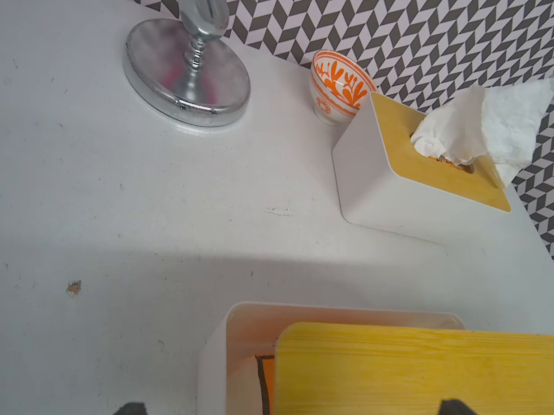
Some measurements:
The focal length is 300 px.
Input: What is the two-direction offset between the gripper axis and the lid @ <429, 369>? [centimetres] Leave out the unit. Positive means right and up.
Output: 7.9, -4.2
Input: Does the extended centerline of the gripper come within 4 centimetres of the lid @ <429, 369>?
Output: Nope
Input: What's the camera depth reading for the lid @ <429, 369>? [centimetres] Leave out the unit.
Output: 16.0
